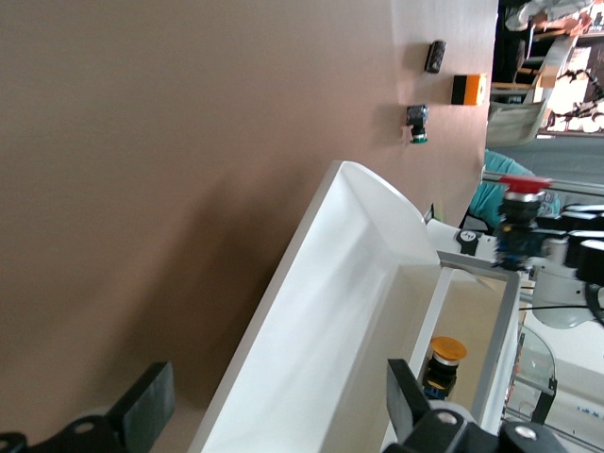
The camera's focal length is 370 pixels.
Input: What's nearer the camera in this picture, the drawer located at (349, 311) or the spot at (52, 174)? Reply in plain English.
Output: The spot at (52, 174) is closest.
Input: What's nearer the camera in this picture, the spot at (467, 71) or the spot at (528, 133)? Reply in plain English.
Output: The spot at (467, 71) is closest.
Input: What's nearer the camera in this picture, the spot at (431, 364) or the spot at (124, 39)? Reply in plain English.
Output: The spot at (124, 39) is closest.
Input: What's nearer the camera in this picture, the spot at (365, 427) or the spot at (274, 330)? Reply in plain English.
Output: The spot at (274, 330) is closest.
